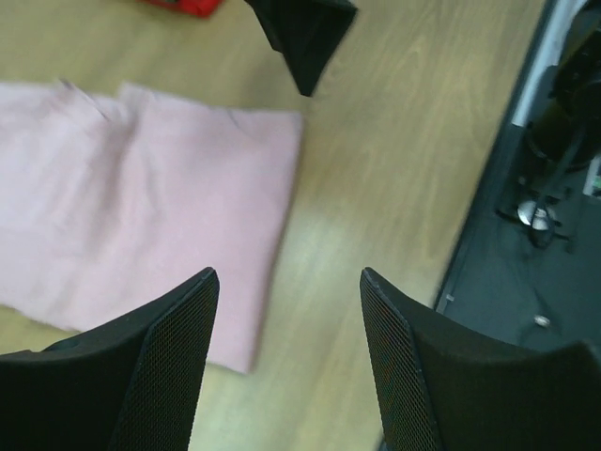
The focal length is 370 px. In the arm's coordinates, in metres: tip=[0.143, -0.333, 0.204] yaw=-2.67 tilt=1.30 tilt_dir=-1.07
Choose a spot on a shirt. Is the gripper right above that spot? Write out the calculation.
Shirt: at (141, 188)
Where the gripper would land: (315, 339)
Error right in the picture ≈ -0.186 m
Error up in the picture ≈ 0.158 m
Picture right, in the arm's axes = (cos(yaw), sin(yaw)) = (cos(-2.67), sin(-2.67)) = (-0.891, -0.454)
Picture up, in the arm's axes = (-sin(yaw), cos(yaw)) = (0.454, -0.891)
Move = error right · picture right + error up · picture up = -0.186 · (-0.891, -0.454) + 0.158 · (0.454, -0.891) = (0.237, -0.056) m
New position = tip + move = (0.143, -0.333) + (0.237, -0.056) = (0.380, -0.389) m
Distance to move = √(0.237² + (-0.056)²) = 0.244 m
Lined up (within 0.02 m)? 0.244 ≥ 0.02, so no
